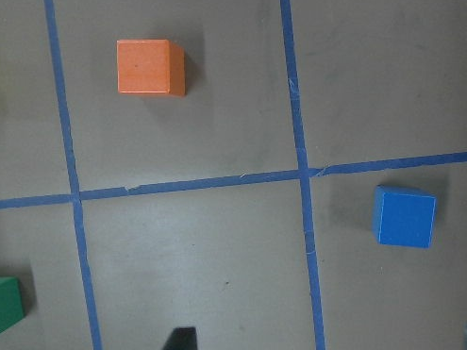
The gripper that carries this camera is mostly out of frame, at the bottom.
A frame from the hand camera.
1. Which way is the green cube from the fingertips, left or right, and how far?
left 31.7 centimetres
2. does the gripper need to shift right to line up with the blue block
Write 1 for yes and 0 for no.
1
3. How far is the blue block from me, looking through this camera?
40.0 centimetres
4. After a 10 centimetres push forward along its pointing axis, is the end effector still shy of the green cube? Write 1 for yes and 0 for no.
1
